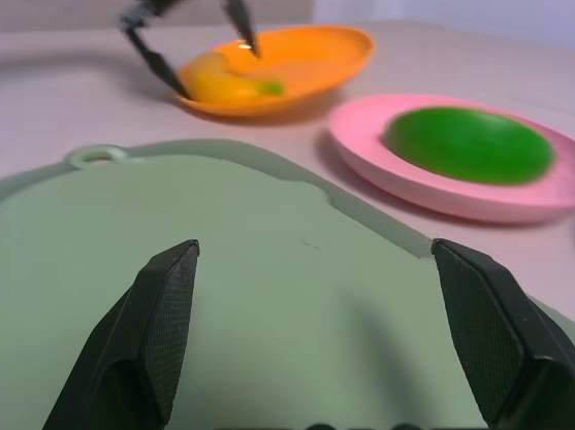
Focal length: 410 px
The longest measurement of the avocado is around 0.116 m.
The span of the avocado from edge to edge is 0.050 m.
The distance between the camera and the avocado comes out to 0.277 m.
